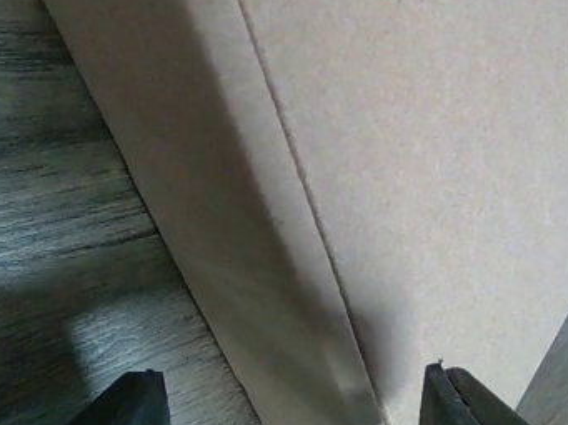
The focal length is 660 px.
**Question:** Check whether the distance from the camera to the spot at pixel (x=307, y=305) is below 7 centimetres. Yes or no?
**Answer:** no

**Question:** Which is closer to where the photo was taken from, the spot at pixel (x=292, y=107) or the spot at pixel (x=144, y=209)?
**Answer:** the spot at pixel (x=292, y=107)

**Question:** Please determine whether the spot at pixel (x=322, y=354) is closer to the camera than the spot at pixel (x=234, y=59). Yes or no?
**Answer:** no

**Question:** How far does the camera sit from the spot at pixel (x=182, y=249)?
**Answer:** 10.1 centimetres

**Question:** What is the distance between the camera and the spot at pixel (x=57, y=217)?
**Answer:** 9.0 centimetres

